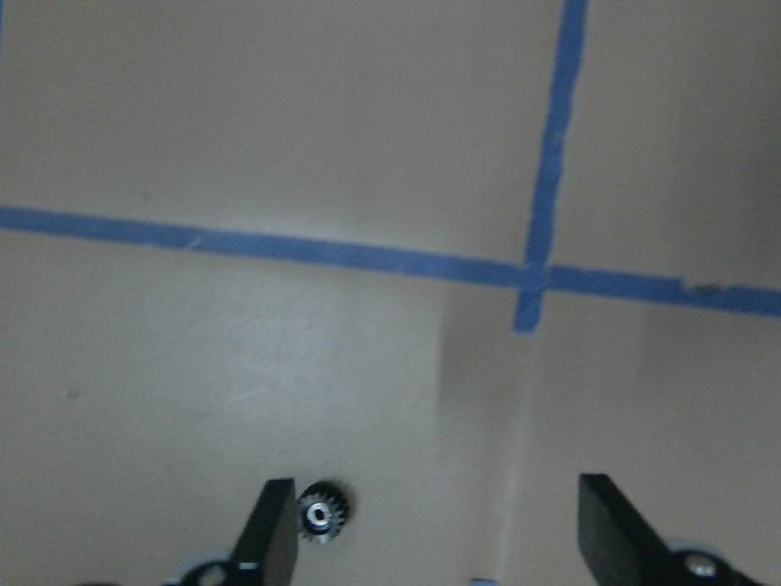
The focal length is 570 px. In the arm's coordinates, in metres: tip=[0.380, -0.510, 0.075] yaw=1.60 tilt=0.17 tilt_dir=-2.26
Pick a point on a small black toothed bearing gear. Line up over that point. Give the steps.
Small black toothed bearing gear: at (323, 507)
Spot straight below the gripper: (445, 435)
Gap right in the image ≈ -0.051 m
Gap up in the image ≈ -0.029 m
Image right, in the arm's axes = (cos(yaw), sin(yaw)) = (cos(1.60), sin(1.60)) = (-0.029, 1.000)
Image up, in the arm's axes = (-sin(yaw), cos(yaw)) = (-1.000, -0.029)
Move = gap right · image right + gap up · image up = -0.051 · (-0.029, 1.000) + (-0.029) · (-1.000, -0.029) = (0.030, -0.050) m
Target = tip + move = (0.380, -0.510) + (0.030, -0.050) = (0.410, -0.560) m
Distance to move = √(0.030² + (-0.050)²) = 0.058 m
Lined up before the move (within 0.02 m)? 0.058 ≥ 0.02, so no
